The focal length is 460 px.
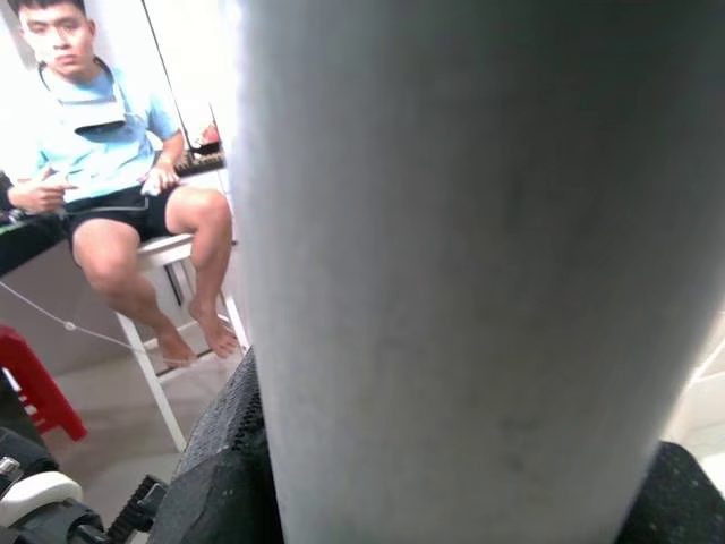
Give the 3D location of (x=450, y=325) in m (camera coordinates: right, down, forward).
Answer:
(0.009, 0.006, 0.048)

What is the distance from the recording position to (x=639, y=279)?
46mm

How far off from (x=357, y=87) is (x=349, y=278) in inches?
0.74

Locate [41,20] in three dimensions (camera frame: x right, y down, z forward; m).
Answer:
(-0.845, -0.648, 1.191)

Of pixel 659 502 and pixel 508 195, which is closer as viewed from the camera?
pixel 508 195

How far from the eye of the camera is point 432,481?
5.6 centimetres

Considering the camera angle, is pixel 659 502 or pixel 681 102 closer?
pixel 681 102

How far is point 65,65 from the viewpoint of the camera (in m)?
1.251

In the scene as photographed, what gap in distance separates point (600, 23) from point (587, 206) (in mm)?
15

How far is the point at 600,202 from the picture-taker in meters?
0.042

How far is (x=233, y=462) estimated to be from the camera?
6.2 cm

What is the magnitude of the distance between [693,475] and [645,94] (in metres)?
0.056

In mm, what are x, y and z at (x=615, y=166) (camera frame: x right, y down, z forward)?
(23, -9, 41)

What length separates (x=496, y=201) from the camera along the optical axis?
0.140 ft

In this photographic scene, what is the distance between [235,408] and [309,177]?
3.8cm

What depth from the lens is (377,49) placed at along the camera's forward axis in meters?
0.040

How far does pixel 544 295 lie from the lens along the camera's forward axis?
46 mm

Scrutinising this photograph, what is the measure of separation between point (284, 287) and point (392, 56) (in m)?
0.028

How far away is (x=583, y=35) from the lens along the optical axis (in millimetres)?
38

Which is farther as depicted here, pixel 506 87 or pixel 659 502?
pixel 659 502
